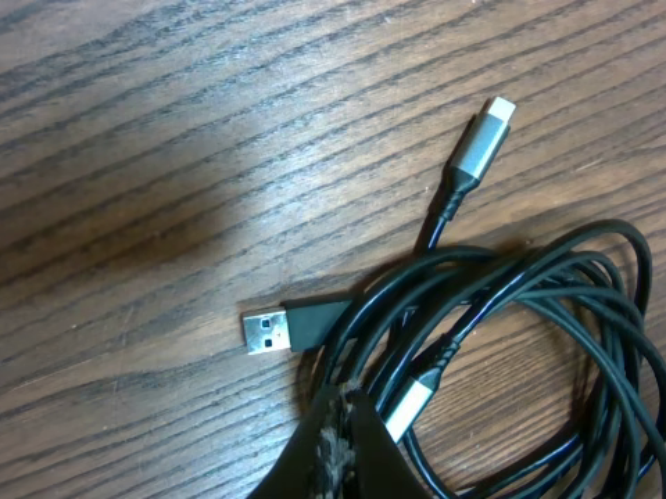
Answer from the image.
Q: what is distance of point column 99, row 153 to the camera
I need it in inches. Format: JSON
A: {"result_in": 4.6}
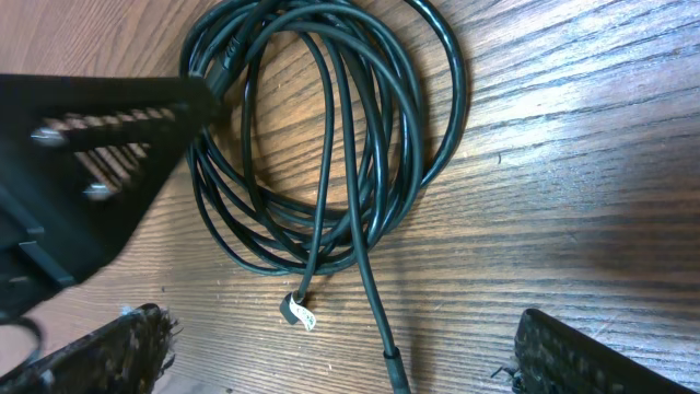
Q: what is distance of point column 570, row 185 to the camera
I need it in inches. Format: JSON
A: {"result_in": 4.3}
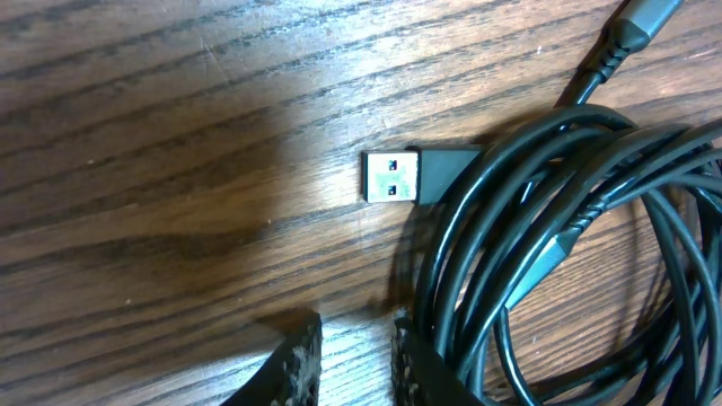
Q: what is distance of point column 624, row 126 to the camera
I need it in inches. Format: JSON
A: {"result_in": 4.1}
